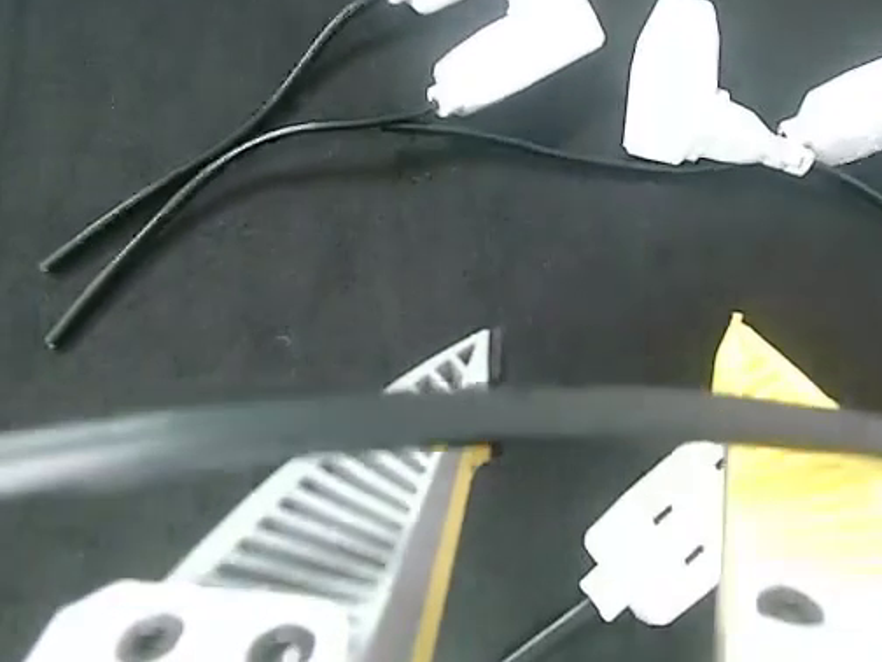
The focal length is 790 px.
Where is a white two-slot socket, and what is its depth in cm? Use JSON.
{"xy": [657, 547], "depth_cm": 19.9}
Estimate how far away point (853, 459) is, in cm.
9.8
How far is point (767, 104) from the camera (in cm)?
27.4
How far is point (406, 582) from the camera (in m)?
0.08
